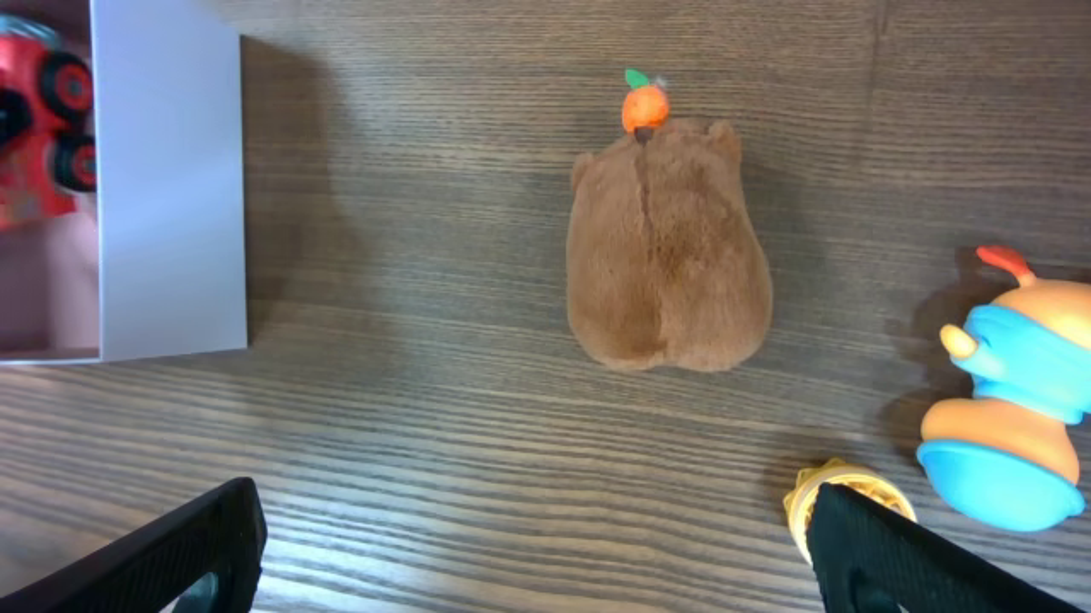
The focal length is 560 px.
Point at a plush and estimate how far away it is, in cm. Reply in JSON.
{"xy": [669, 269], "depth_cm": 19.8}
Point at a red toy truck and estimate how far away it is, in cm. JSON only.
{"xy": [46, 145], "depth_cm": 29.7}
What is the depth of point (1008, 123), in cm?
25.5
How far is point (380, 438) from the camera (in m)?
0.314
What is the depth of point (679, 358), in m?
0.216
